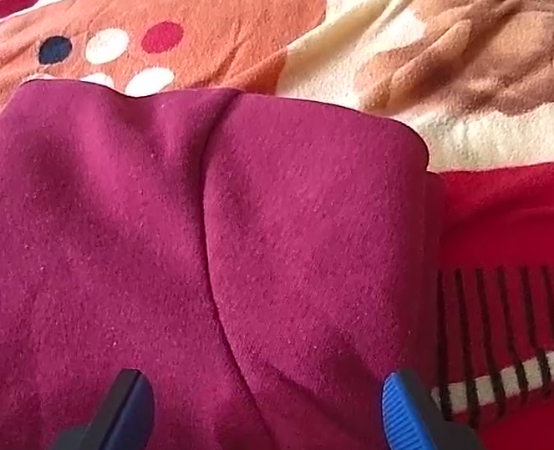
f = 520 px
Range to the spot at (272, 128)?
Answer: 0.196 m
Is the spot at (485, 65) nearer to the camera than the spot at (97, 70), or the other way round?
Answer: the spot at (485, 65)
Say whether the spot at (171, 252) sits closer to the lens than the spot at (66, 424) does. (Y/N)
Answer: N
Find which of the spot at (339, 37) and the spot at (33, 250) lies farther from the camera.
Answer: the spot at (339, 37)
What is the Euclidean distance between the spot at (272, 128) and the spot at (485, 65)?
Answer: 0.147 m
